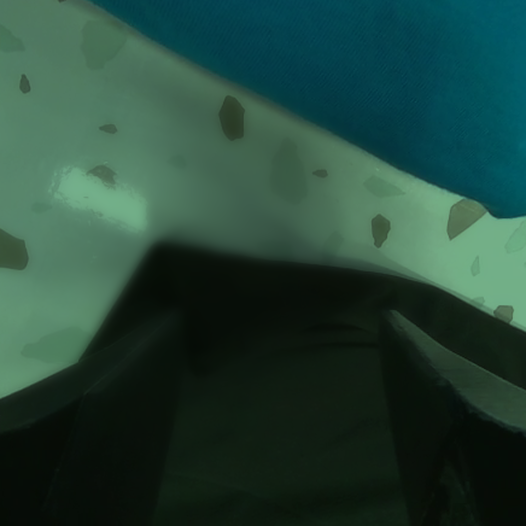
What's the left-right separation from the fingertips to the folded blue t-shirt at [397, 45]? 2.5 cm right
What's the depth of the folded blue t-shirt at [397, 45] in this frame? 8.6 cm
